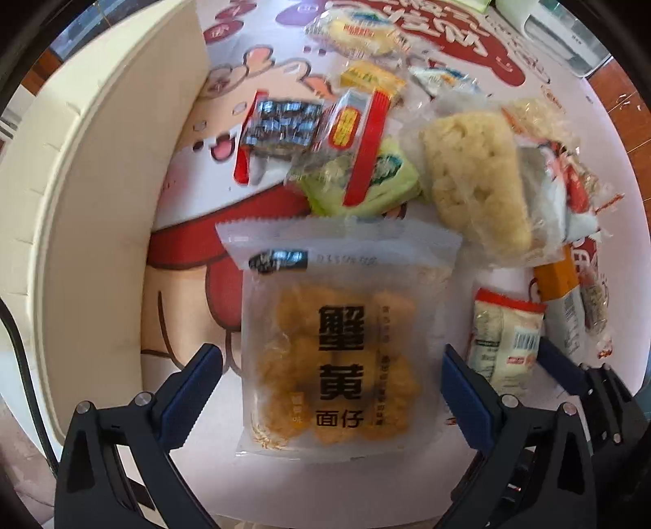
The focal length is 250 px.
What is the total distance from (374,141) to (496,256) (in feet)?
0.27

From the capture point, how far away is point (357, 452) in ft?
0.31

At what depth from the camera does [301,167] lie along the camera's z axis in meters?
0.12

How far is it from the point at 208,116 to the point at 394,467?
26.8 centimetres

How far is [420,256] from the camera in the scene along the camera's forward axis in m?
0.09

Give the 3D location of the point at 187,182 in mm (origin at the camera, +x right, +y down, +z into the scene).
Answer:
(-86, -59, 133)

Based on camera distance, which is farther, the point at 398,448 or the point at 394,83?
the point at 394,83

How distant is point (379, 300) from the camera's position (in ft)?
0.28

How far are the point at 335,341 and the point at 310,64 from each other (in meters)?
0.20

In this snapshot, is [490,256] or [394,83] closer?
[490,256]

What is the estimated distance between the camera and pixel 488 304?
12.1cm

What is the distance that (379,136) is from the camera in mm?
113

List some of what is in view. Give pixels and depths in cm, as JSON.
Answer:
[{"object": "orange snack bag", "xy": [342, 346], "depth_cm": 8.3}]

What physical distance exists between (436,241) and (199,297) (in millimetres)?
123

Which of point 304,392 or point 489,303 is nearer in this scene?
point 304,392

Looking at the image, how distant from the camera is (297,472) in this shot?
0.387ft

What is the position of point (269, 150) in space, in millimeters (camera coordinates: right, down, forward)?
(-28, -65, 116)

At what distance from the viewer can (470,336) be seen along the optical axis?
0.13 meters
